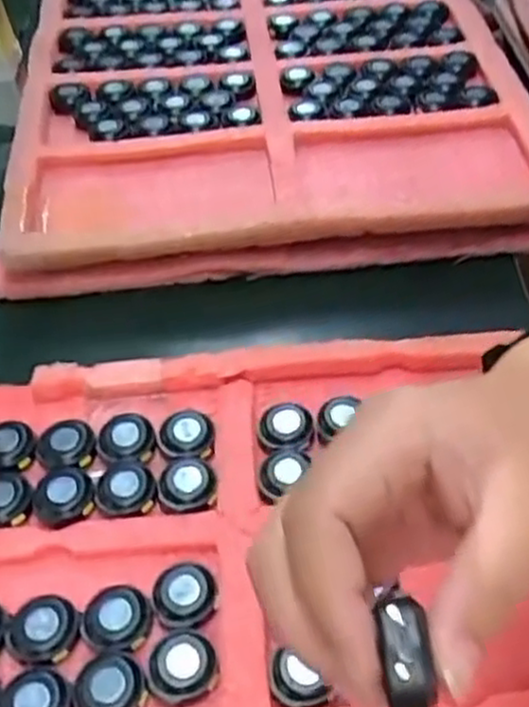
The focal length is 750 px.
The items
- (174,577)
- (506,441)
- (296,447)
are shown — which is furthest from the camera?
(296,447)

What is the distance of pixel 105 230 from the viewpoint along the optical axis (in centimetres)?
48.4

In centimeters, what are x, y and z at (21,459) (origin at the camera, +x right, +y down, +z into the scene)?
(-12.6, 5.5, 39.8)

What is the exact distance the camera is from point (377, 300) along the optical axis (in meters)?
0.521

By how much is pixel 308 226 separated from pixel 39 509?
0.237 metres

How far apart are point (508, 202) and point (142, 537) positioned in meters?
0.317

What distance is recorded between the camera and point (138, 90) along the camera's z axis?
1.972ft

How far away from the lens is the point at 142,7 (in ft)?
2.317

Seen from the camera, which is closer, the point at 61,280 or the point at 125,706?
the point at 125,706

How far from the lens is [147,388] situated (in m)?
0.428

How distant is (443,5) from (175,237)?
1.244ft

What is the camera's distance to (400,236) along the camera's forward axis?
498 mm

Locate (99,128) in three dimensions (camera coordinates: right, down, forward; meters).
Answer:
(-0.120, -0.164, 0.559)

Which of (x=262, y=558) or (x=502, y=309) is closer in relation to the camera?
(x=262, y=558)

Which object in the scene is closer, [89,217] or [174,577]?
[174,577]

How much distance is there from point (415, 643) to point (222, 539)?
0.632 ft

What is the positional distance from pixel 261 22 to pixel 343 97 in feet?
0.519

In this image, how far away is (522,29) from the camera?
889mm

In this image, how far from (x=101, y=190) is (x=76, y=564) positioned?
272mm

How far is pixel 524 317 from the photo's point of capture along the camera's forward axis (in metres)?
0.507

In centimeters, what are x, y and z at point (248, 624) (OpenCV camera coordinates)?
(-0.7, 12.0, 33.1)

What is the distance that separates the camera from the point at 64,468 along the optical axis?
0.388m

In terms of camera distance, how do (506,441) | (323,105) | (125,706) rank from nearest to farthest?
(506,441), (125,706), (323,105)
